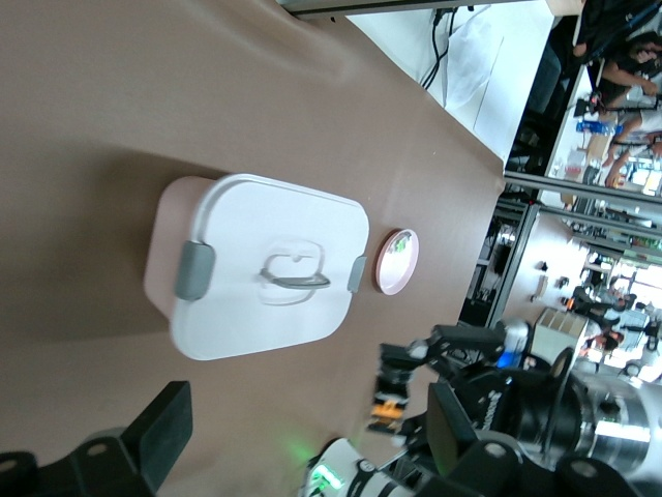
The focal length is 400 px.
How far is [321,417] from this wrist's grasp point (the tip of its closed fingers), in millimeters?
962

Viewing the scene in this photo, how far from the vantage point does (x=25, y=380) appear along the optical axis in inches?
19.21

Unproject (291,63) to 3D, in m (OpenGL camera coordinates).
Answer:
(-0.070, 0.309, -0.653)

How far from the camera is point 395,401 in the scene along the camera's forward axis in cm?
32.1

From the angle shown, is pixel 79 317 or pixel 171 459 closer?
pixel 171 459

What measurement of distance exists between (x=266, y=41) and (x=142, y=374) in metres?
0.54

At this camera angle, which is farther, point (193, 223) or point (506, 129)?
point (506, 129)

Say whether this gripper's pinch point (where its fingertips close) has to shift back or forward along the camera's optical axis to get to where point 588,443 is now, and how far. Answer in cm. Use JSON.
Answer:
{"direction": "forward", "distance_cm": 10.0}

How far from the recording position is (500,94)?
132.5cm

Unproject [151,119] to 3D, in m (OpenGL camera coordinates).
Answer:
(-0.236, 0.172, -0.514)

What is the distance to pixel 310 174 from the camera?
761 mm

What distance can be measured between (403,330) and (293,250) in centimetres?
81.0

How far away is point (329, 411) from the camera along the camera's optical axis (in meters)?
1.07

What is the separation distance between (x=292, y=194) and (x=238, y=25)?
0.858ft

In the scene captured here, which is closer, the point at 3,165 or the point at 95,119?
the point at 3,165

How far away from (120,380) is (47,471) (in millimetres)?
552

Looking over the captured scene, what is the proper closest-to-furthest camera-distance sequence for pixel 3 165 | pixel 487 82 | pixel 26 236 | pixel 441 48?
pixel 3 165, pixel 26 236, pixel 441 48, pixel 487 82

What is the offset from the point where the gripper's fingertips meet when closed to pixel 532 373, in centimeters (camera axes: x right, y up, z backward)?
(16.2, -3.0, -14.2)

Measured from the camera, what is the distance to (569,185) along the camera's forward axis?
1407 mm

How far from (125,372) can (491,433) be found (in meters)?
0.55

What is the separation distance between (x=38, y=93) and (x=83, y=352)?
32.2 cm

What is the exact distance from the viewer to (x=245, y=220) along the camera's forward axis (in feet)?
1.58

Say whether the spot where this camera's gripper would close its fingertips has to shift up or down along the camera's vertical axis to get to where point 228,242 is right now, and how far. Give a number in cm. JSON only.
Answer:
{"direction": "up", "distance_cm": 7.4}

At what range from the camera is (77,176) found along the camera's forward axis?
1.536 ft

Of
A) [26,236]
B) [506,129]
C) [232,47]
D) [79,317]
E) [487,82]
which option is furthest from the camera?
[506,129]

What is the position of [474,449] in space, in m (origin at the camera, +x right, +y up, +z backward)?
(0.037, -0.053, -0.106)

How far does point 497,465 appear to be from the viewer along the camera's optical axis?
0.322ft
